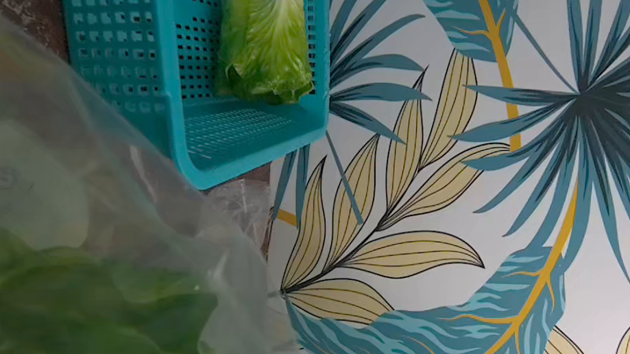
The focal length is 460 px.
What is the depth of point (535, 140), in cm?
67.9
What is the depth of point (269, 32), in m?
0.49
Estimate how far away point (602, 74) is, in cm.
65.8
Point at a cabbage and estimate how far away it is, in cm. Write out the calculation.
Position in the image: (262, 38)
Opposite edges: (223, 9), (305, 14)
Apparent span = √((305 − 223)² + (14 − 9)²) = 82 px
True span ≈ 8.9 cm
Depth = focal length × true span ÷ apparent span = 460 × 8.9 ÷ 82 = 49.9 cm
